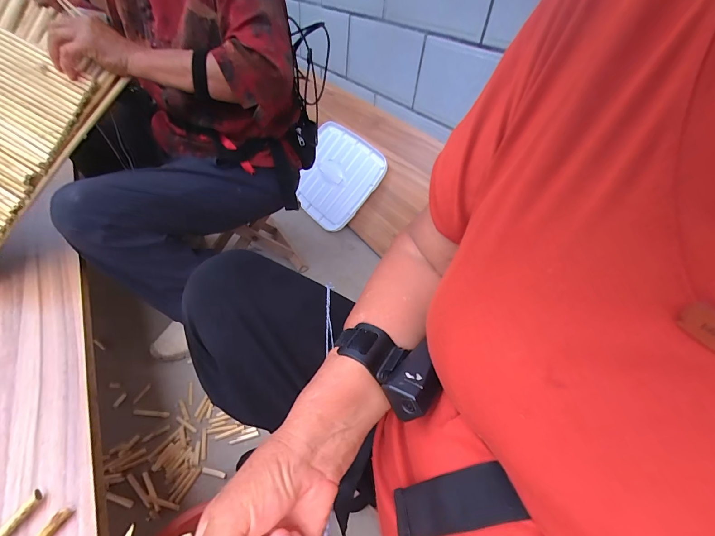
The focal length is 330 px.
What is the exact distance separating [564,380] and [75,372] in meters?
0.544

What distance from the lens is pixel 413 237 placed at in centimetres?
32.6

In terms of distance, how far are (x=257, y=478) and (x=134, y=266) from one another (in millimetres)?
526

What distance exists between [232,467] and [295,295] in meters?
0.431

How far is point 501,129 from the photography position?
21.2 centimetres

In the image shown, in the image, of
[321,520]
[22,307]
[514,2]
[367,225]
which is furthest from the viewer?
[367,225]

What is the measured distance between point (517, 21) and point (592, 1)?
0.796 meters

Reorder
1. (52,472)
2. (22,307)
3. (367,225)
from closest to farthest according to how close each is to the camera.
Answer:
(52,472), (22,307), (367,225)

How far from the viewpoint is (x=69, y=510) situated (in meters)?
0.326

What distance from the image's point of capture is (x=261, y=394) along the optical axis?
0.375 m

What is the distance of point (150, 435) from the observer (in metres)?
0.630

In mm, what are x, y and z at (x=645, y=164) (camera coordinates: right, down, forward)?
(122, -44, 141)

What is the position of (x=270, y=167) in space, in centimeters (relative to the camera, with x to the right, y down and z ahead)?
(-18.7, -21.6, 71.6)

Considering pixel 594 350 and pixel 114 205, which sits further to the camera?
pixel 114 205

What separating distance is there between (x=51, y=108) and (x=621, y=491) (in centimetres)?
76.3

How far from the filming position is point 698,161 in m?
0.127

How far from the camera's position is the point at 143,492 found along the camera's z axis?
56.9cm

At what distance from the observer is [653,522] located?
0.127m

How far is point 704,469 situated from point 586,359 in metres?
0.049

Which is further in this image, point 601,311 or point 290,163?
point 290,163

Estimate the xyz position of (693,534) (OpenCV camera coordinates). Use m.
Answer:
(0.120, 0.095, 0.119)

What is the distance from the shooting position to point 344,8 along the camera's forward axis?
1201 millimetres

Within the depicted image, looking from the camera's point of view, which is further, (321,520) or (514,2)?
(514,2)
